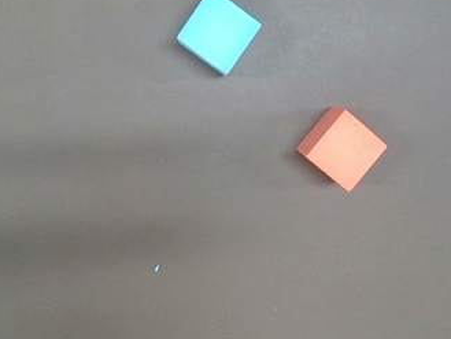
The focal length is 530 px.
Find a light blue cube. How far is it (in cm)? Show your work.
Position in the image: (220, 32)
Edge pixels: (193, 14), (244, 50)
Size in the image = sqrt((244 - 193)^2 + (50 - 14)^2) = 62 px
True size: about 6.0 cm
Distance = focal length * true size / size in the image = 530 * 6.0 / 62 = 51.3 cm
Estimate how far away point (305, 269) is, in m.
0.619
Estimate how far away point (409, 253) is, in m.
0.622
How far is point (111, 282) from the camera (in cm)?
60.9
